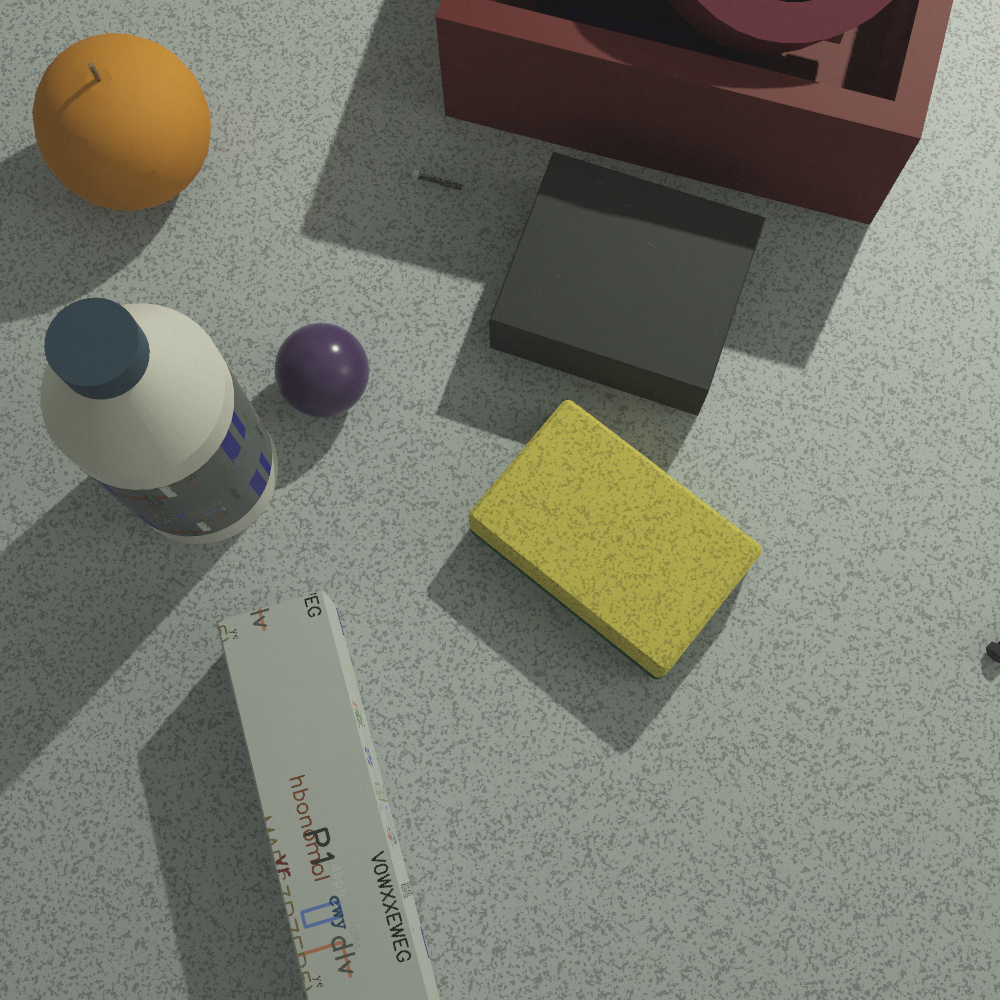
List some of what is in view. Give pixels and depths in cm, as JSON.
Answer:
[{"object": "bolt", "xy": [436, 180], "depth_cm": 58.5}, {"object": "sponge", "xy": [613, 538], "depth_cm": 52.0}]

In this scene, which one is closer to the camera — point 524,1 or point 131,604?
point 131,604

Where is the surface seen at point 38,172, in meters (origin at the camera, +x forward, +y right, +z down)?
(0.592, -0.212, -0.150)

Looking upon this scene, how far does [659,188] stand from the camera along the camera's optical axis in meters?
0.551

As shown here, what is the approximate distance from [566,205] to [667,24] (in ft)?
0.306

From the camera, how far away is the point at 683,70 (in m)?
0.517

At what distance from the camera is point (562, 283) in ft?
1.774

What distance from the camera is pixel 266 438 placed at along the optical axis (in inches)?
20.97

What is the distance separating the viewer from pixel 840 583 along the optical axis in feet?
1.775

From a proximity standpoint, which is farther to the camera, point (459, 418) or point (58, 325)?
point (459, 418)

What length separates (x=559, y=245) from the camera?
0.545m

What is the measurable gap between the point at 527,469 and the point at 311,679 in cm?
12.1

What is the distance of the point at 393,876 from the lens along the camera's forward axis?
475 millimetres

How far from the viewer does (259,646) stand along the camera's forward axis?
0.497 m

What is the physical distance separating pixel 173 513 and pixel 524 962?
0.728ft

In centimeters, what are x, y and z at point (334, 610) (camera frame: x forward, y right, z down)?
(52.4, -6.7, 4.5)

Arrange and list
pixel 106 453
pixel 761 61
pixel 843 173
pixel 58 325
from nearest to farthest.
pixel 58 325 < pixel 106 453 < pixel 843 173 < pixel 761 61

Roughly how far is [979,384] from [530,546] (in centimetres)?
21.2
